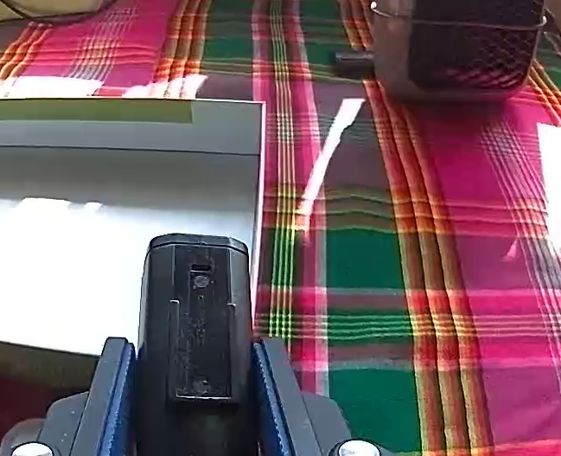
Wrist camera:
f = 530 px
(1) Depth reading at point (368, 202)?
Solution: about 10.8 inches
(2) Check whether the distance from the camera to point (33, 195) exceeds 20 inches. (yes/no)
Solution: no
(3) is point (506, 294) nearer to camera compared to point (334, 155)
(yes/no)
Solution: yes
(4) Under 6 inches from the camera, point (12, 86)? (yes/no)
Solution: no
